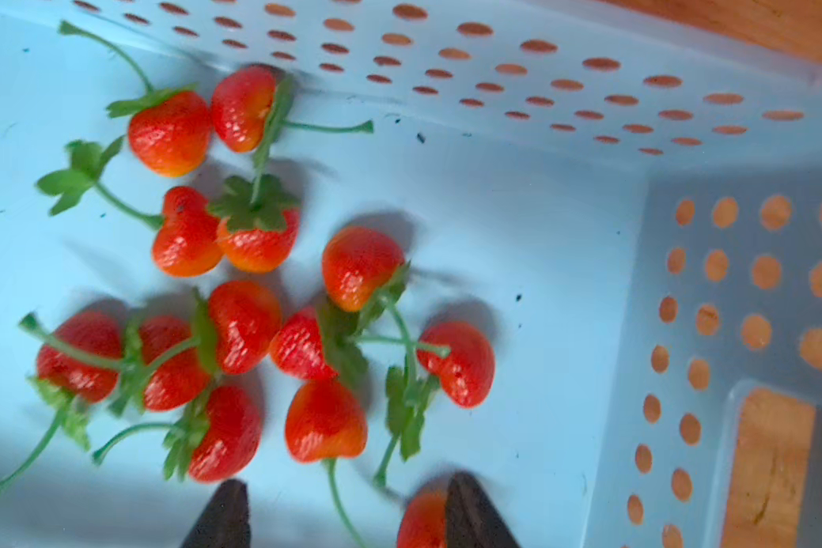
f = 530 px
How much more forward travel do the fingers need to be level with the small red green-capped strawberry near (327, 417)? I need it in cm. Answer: 5.1 cm
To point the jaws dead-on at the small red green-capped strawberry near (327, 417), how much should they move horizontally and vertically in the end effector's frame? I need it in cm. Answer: 0.8 cm to the left, 3.4 cm down
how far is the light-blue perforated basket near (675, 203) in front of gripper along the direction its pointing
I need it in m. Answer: 0.095 m
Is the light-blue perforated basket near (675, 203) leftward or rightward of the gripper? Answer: Right
